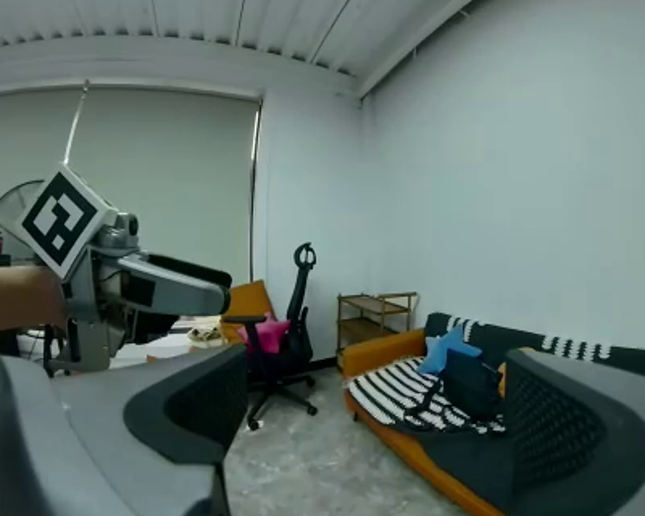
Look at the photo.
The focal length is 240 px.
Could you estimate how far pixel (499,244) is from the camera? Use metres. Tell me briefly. It's about 1.03 m away.
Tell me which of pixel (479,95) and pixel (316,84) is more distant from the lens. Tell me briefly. Pixel (316,84) is deeper.
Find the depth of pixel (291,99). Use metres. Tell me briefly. That's 1.95 m.
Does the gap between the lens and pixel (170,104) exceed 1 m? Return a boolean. True
